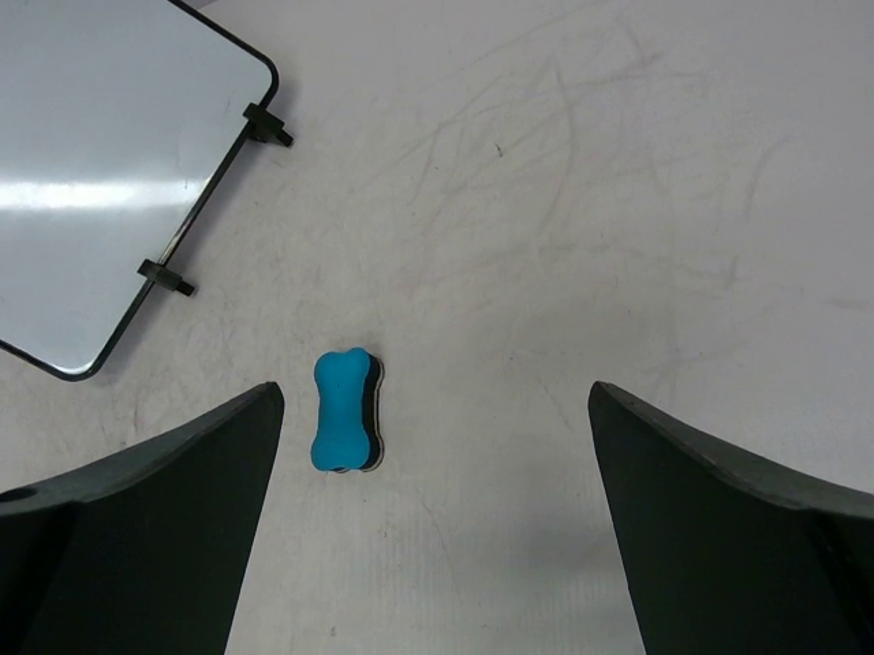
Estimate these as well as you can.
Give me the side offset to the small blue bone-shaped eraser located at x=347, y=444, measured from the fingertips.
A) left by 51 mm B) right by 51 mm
A

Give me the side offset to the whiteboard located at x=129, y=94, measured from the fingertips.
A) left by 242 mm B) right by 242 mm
A

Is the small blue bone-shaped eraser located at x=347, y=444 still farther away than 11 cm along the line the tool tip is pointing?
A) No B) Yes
A

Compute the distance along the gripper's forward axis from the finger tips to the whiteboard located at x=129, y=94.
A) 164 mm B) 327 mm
B

